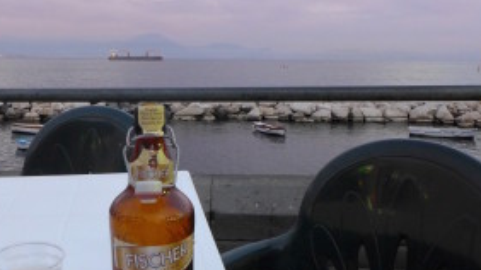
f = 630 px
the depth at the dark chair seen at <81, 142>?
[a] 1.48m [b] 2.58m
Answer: b
